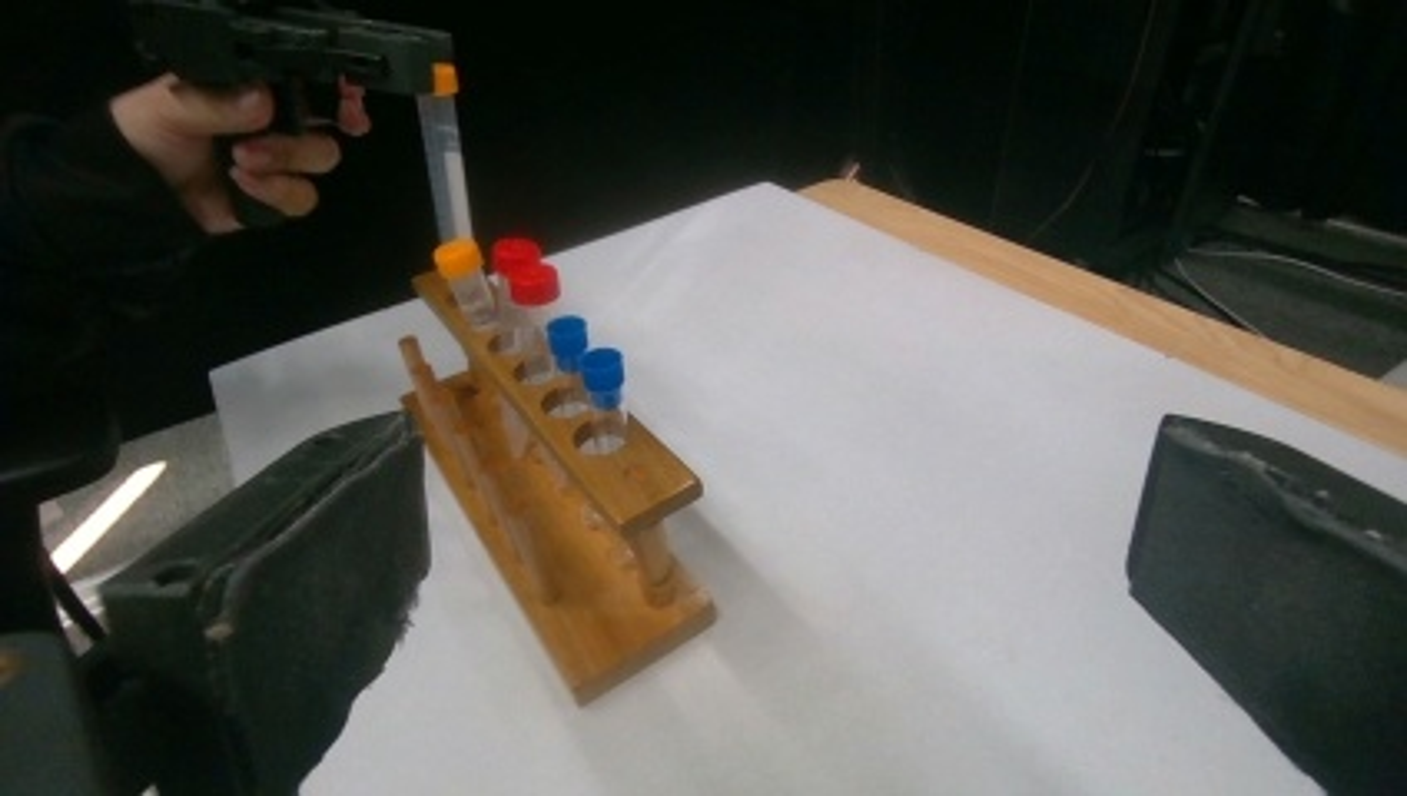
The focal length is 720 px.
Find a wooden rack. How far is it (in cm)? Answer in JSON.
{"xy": [628, 621], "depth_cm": 30.1}
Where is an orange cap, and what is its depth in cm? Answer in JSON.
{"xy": [456, 253], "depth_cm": 34.5}
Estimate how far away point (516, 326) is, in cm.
31.3
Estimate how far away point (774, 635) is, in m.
0.308
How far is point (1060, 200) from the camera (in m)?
1.496
